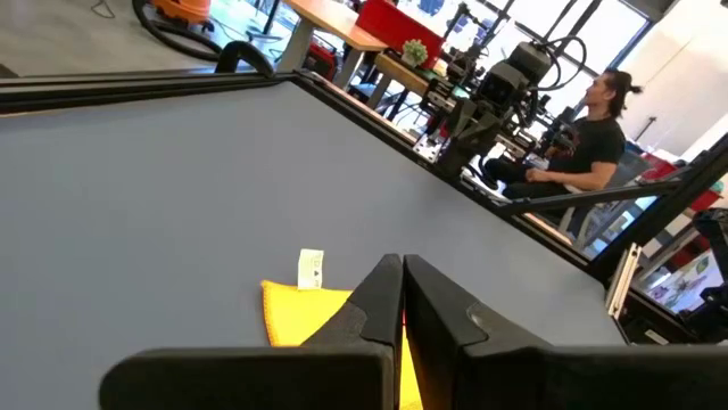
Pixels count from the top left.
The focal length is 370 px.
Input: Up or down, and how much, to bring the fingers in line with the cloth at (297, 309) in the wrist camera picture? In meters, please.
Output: down by 0.106 m
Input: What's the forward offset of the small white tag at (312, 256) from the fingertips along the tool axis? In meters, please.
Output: approx. 0.178 m
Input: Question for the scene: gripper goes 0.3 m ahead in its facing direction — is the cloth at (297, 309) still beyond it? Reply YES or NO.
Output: NO
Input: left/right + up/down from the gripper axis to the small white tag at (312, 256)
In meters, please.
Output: left by 0.056 m, down by 0.088 m
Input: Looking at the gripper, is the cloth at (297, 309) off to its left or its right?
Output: left
